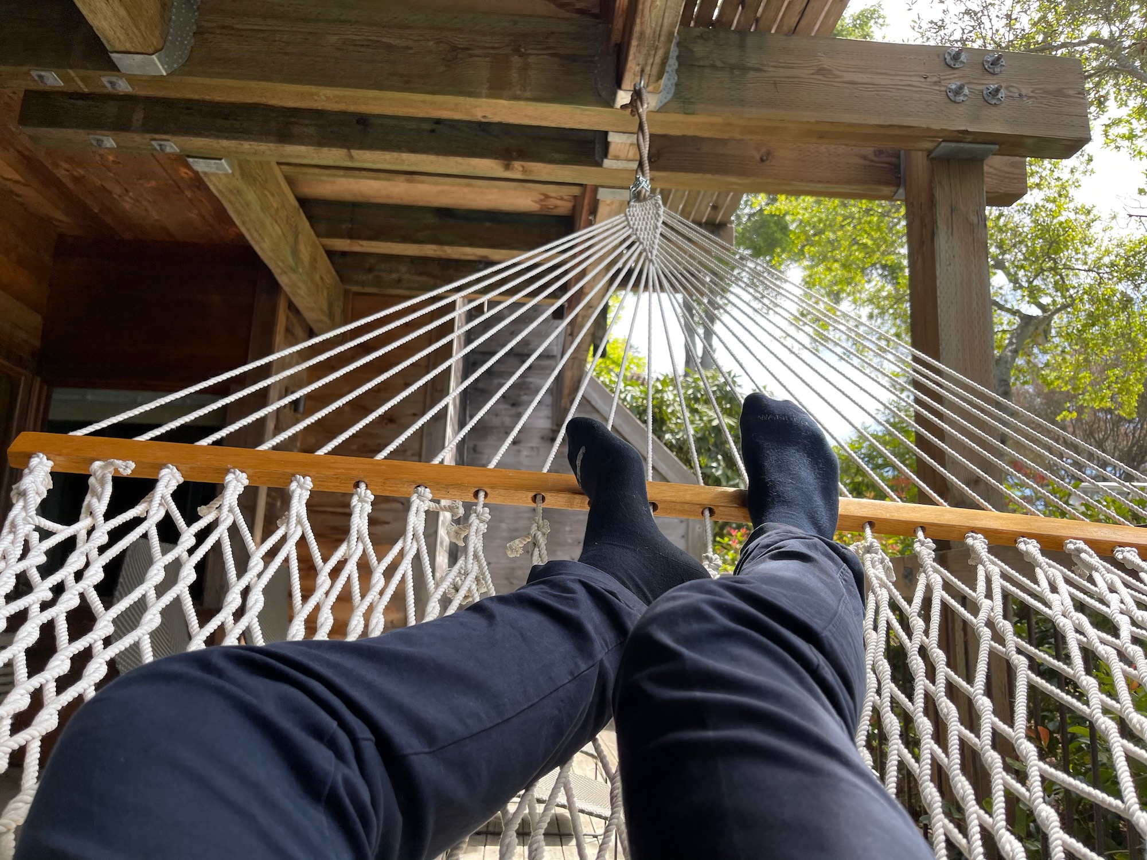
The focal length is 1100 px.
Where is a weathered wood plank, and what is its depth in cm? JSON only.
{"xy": [461, 147], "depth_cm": 334.5}
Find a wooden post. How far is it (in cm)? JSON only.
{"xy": [948, 303], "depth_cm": 295.9}
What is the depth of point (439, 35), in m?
2.876
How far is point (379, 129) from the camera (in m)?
3.330
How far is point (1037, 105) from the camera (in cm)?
295.9
